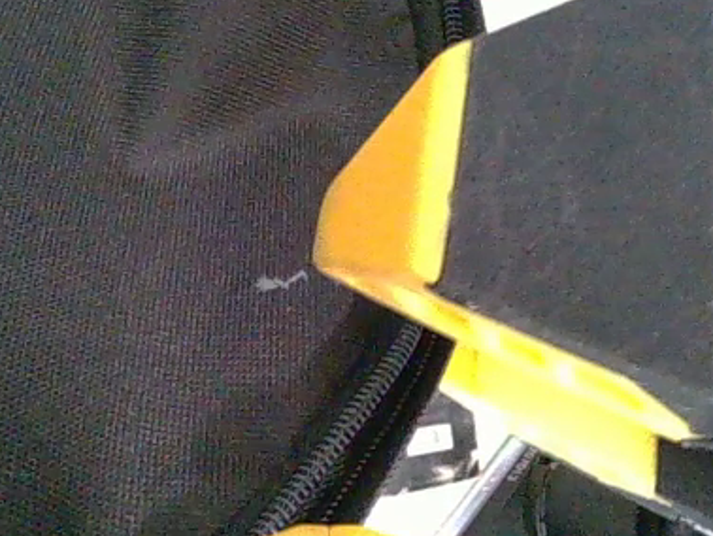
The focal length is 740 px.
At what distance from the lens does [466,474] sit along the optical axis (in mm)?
330

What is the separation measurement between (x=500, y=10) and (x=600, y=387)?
0.347 m

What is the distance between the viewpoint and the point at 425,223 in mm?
86

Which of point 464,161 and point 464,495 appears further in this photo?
point 464,495

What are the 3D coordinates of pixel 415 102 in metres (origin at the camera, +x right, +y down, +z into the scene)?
(0.008, -0.021, 0.097)

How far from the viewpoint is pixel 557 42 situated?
0.093m

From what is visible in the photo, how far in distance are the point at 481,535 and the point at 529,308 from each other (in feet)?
0.965

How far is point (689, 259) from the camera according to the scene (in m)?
0.077

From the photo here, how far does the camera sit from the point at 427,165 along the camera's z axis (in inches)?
3.50

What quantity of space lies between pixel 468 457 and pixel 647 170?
26.6 cm

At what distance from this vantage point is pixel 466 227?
0.085m

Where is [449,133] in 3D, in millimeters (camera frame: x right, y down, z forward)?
(11, -16, 91)

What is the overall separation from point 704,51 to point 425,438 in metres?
0.250

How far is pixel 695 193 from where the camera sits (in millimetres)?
79

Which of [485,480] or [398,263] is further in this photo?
[485,480]

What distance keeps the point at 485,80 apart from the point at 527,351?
0.115 ft

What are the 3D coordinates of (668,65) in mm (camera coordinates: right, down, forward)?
(35, -23, 86)

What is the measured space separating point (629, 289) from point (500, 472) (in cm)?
29.1

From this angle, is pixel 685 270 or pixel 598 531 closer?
pixel 685 270

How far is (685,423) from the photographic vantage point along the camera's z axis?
7.8 centimetres

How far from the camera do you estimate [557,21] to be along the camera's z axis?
94 millimetres
